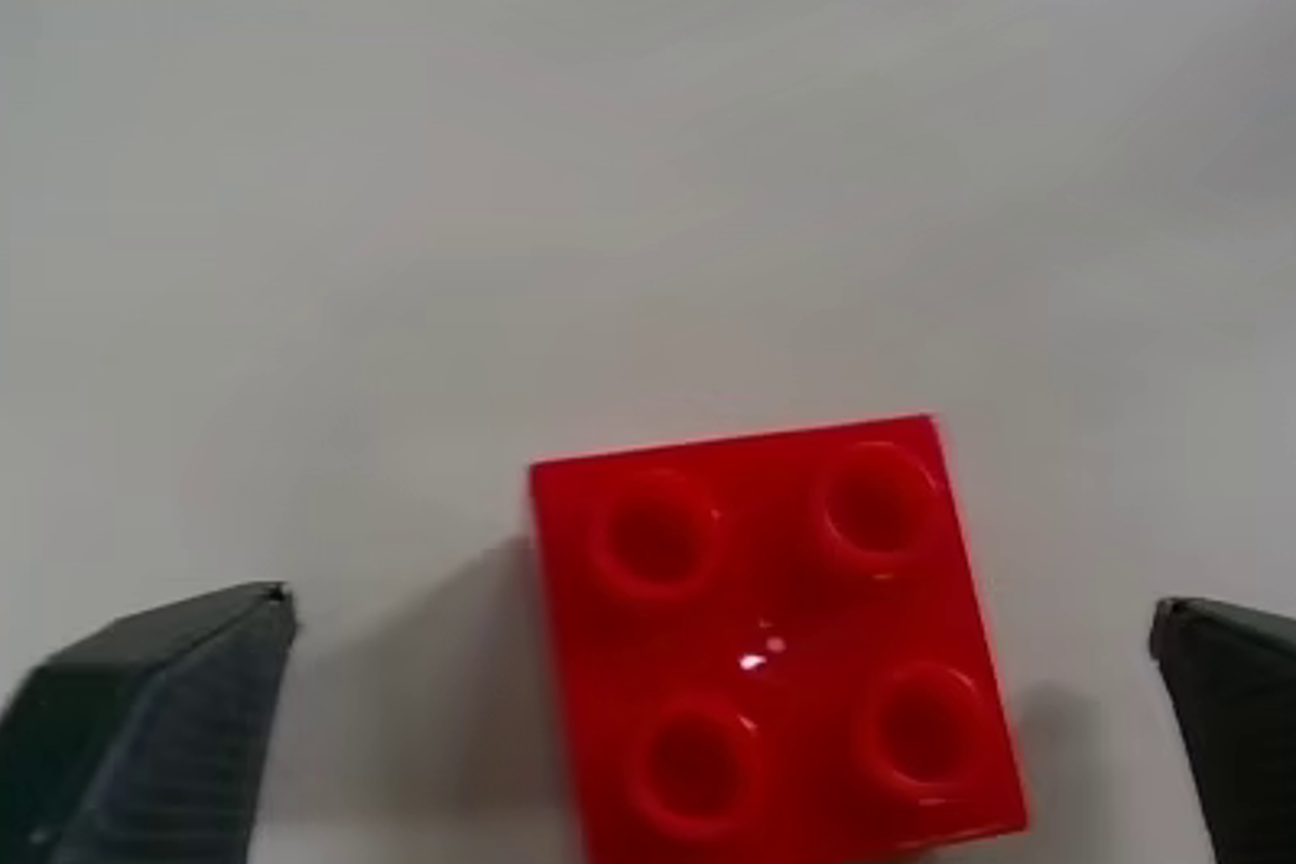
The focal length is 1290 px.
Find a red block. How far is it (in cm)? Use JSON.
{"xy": [774, 664], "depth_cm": 9.1}
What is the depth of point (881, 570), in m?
0.09
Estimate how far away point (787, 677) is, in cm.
9.0
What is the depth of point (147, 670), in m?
0.07
